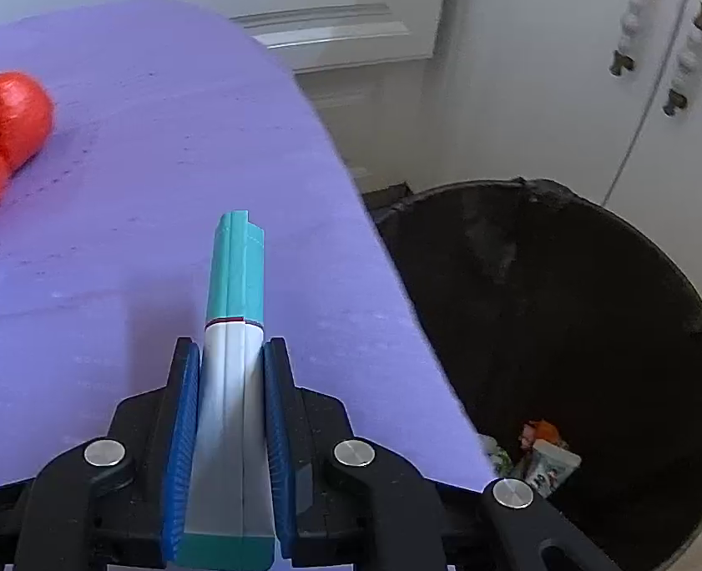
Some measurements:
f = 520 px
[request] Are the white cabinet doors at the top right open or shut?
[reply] The white cabinet doors are shut.
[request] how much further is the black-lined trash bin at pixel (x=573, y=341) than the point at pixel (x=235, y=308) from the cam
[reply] 0.258 m.
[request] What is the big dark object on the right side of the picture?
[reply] It is a black bin, or one lined in black, with some items at the bottom.
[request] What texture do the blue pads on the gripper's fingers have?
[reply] The blue pads have a ridged texture.
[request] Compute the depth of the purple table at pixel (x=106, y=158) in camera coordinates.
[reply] 0.200 m.
